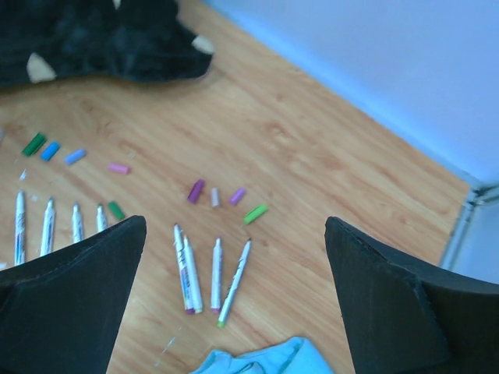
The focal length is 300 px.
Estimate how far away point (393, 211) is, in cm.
53.8
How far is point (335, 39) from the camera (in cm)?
55.1
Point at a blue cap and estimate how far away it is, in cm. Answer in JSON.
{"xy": [52, 148], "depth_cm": 47.0}
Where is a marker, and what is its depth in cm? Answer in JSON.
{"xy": [236, 280], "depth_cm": 44.7}
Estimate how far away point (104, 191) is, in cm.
46.9
